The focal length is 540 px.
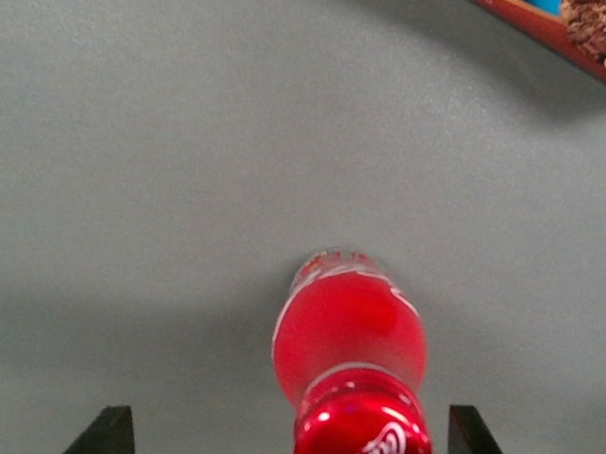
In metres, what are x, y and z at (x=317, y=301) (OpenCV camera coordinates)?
(0.005, 0.024, 0.173)

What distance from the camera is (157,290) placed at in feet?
0.963

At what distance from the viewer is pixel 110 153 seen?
29.0cm

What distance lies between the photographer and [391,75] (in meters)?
0.282

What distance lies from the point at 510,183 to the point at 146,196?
0.640 feet

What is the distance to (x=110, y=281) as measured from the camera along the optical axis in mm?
294

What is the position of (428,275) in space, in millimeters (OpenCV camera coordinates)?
(68, 26, 287)

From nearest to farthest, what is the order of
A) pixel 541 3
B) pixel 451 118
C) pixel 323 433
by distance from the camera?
1. pixel 323 433
2. pixel 541 3
3. pixel 451 118

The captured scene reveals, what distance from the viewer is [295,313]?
0.574 feet

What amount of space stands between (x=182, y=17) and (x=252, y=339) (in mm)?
176

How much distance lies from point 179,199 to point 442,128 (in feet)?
0.476

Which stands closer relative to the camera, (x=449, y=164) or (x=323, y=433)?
(x=323, y=433)

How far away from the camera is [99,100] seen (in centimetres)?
28.8

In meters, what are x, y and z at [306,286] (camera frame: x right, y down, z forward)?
(0.001, 0.021, 0.190)

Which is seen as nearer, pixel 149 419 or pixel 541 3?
pixel 541 3

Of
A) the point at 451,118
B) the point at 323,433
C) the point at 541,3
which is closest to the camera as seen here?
the point at 323,433

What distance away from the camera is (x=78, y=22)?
0.939 feet

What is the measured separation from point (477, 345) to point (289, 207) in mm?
127

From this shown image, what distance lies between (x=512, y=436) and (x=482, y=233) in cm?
11.5

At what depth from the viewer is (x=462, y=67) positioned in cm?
28.0

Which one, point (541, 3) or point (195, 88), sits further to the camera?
point (195, 88)

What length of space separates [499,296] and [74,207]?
235mm

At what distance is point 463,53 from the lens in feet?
0.918
